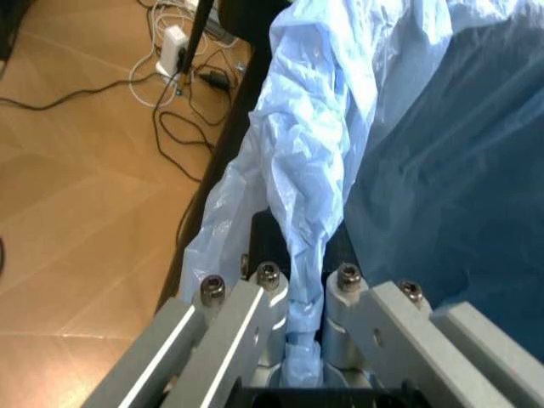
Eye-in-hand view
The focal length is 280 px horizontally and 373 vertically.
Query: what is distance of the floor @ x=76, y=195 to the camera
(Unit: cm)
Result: Looks like 82.8 cm.
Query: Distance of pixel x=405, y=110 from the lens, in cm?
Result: The depth is 14.1 cm.
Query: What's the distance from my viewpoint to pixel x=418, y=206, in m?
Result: About 0.185 m from the camera.
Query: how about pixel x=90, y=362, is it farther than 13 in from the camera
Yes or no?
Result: Yes.
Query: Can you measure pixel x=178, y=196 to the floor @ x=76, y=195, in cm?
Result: Around 29.9 cm.
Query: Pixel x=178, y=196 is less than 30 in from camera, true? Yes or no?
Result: No.
